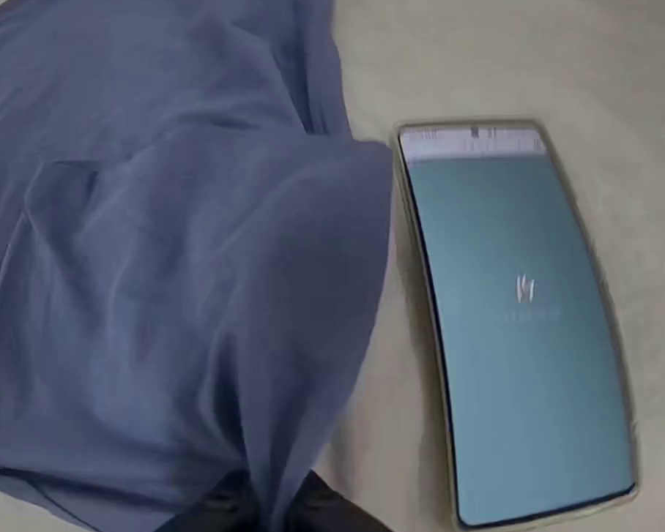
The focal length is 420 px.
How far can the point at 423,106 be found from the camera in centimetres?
19.3

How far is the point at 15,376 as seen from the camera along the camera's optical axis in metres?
0.14

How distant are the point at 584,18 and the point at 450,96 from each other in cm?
15.4

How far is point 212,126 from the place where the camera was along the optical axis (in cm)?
18.0

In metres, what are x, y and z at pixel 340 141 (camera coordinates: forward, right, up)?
(0.174, 0.004, 0.053)

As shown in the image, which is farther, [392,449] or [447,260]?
[447,260]

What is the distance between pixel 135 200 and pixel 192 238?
3.5 cm

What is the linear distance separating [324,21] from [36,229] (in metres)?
0.20

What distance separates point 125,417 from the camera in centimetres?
13.1

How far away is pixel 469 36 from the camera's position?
21.8 cm

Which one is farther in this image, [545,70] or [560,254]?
[545,70]

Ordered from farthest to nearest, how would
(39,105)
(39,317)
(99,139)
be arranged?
(39,105), (99,139), (39,317)

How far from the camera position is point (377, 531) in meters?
0.07

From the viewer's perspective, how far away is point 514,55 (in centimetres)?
21.0

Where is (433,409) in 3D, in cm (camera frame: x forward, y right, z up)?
(13.3, 3.5, -4.7)

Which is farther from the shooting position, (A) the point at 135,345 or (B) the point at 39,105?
(B) the point at 39,105

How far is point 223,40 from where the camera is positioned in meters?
0.21

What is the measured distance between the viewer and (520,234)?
0.517 ft

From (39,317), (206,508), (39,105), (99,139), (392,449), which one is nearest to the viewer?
(206,508)

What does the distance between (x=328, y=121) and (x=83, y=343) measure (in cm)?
14.4

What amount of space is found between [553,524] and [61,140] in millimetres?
296

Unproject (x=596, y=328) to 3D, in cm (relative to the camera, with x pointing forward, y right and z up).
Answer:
(14.0, 10.2, -2.1)

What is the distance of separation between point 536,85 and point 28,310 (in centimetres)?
27.8
